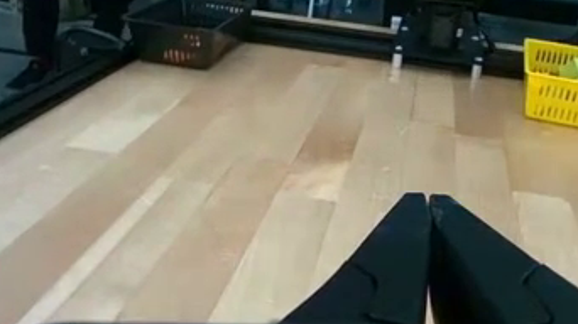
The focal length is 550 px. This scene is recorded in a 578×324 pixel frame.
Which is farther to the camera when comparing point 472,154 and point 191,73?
point 191,73

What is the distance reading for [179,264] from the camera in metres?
0.362

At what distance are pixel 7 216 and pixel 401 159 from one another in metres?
0.306

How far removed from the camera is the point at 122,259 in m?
0.364

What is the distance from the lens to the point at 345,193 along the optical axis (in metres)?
0.438

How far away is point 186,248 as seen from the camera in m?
0.375

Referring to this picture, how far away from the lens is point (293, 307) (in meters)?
0.330

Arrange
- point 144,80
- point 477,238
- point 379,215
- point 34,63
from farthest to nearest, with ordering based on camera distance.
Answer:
point 34,63, point 144,80, point 379,215, point 477,238

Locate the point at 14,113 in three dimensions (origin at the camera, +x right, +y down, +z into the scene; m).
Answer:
(-0.235, -0.043, 0.513)

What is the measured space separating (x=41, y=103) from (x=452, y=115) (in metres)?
0.409

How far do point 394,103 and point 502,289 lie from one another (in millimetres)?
556

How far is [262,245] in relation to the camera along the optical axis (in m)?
0.380

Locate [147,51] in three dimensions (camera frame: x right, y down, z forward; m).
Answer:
(-0.163, -0.132, 0.670)

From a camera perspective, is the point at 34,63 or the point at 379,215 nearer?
the point at 379,215

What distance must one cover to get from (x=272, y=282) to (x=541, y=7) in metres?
0.896

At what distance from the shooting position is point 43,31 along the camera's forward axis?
2661 millimetres

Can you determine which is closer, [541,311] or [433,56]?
[541,311]

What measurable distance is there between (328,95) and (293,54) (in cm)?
14.7

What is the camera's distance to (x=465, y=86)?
66.3 centimetres

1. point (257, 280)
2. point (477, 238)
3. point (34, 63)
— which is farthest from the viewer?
point (34, 63)

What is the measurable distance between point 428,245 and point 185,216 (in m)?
0.339

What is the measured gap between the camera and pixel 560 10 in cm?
98.6

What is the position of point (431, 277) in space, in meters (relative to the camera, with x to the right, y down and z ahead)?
(0.023, 0.019, 0.087)
